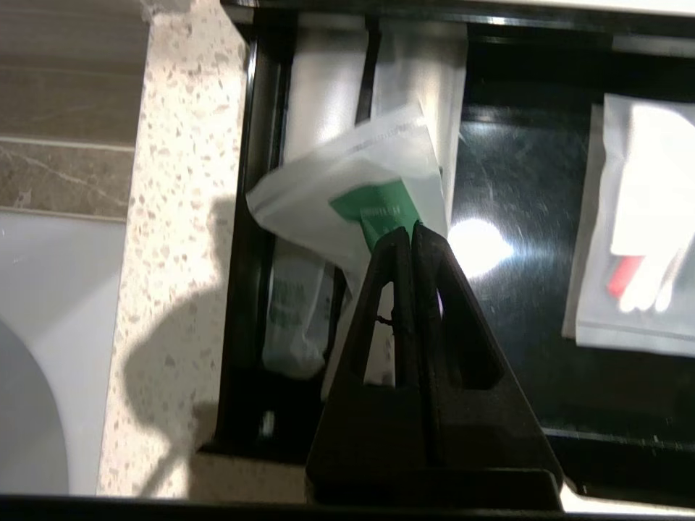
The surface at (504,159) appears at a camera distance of 18.9 cm.
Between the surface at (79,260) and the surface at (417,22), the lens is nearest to the surface at (417,22).
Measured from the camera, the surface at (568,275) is 18.7 cm away.
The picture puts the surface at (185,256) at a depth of 21.2 cm.
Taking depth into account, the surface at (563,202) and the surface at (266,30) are 12.9 cm apart.
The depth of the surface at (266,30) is 16.3 cm.
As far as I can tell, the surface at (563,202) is 18.6 cm from the camera.
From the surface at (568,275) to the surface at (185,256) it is 16.3 cm.
